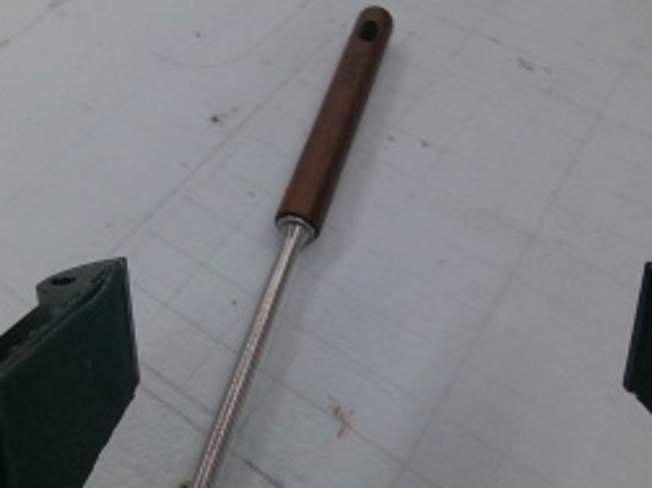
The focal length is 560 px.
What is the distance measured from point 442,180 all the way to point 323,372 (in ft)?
0.307

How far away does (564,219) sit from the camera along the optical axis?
218mm

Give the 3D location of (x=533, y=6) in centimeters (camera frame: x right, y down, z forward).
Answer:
(10.7, -12.3, 29.3)

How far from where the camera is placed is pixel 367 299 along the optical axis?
19.6cm

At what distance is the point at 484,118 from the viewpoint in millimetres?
246

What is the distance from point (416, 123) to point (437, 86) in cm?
2.6

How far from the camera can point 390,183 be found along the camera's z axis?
225 millimetres

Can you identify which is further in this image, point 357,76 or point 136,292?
point 357,76

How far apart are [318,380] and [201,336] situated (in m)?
0.042

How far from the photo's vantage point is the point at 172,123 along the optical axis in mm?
239

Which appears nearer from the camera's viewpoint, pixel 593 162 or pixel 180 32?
pixel 593 162

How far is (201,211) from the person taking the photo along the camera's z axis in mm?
215

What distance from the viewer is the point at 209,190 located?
0.723 ft

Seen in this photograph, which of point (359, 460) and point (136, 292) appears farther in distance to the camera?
point (136, 292)

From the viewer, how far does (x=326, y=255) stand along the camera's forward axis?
205mm

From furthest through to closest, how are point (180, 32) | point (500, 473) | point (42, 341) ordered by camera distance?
1. point (180, 32)
2. point (500, 473)
3. point (42, 341)

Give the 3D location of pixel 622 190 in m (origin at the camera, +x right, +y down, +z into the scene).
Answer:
(0.119, -0.021, 0.227)

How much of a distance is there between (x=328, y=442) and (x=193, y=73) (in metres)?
0.174

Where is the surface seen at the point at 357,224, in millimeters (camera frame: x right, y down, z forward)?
(12, -7, 213)

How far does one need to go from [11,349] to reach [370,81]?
20.0 cm

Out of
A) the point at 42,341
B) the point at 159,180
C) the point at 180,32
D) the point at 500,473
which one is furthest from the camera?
the point at 180,32

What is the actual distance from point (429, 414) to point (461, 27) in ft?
0.642

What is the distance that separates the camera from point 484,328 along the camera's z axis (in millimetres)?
192
